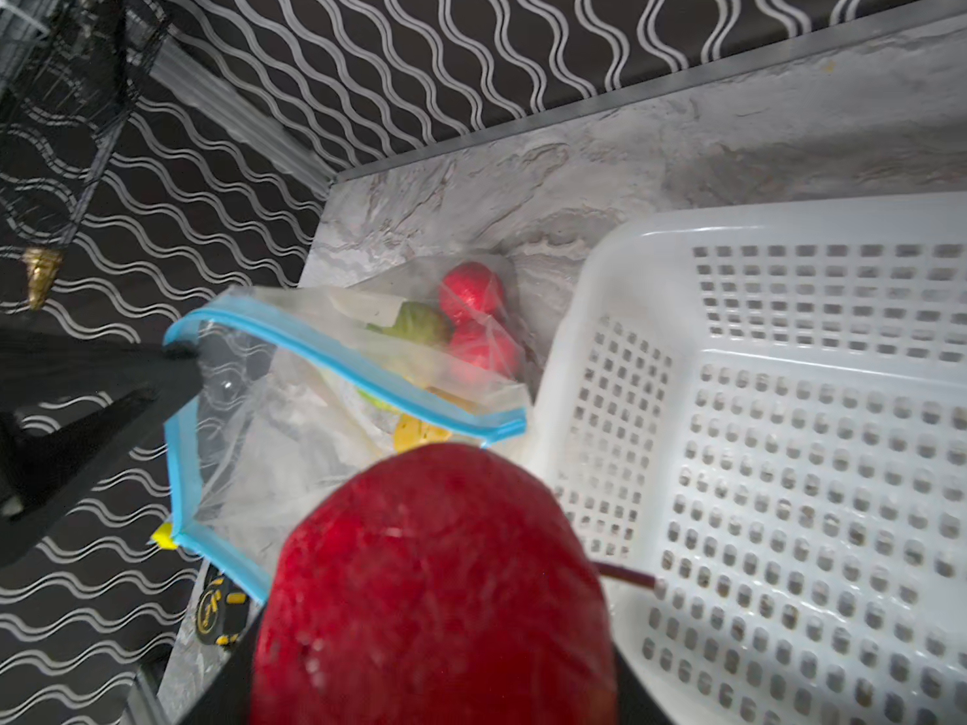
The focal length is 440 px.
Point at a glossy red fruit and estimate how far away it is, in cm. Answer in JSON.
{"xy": [438, 603], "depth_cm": 5.6}
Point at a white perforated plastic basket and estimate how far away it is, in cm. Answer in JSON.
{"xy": [804, 412], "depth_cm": 24.7}
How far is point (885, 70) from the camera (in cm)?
27.8
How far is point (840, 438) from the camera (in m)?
0.232
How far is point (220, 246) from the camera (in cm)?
66.3
